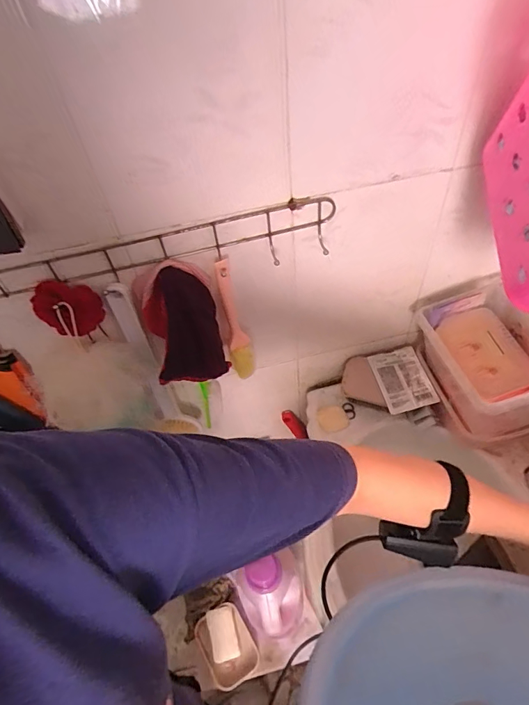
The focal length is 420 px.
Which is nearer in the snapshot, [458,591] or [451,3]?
[451,3]

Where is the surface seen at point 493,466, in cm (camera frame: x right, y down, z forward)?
(34.4, 17.0, 63.4)

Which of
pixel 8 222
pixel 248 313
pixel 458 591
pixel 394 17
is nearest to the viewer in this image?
pixel 394 17

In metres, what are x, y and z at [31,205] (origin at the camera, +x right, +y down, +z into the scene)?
(-0.230, -0.145, 0.418)

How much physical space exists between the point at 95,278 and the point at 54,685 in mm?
403

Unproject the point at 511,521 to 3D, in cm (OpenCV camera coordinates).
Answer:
(22.9, 15.6, 39.1)

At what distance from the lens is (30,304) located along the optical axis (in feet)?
1.65

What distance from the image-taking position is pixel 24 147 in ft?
1.28

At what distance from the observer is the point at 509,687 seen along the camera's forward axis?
1.487ft

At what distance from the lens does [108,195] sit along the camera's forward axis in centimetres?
43.2

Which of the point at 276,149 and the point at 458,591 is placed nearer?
the point at 276,149

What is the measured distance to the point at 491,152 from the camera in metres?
0.42

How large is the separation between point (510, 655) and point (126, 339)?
57.1 cm

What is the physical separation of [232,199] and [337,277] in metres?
0.20

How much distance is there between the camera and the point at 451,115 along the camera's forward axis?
44.1 cm

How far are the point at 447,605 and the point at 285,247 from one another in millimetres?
449

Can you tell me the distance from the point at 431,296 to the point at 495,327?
100 millimetres

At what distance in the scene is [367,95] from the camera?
15.67 inches

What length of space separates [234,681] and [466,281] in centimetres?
83.6

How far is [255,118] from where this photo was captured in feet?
1.31

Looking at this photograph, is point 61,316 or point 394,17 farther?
point 61,316

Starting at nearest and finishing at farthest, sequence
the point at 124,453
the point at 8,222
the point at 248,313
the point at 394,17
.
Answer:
1. the point at 124,453
2. the point at 394,17
3. the point at 8,222
4. the point at 248,313

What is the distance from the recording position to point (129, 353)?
553mm
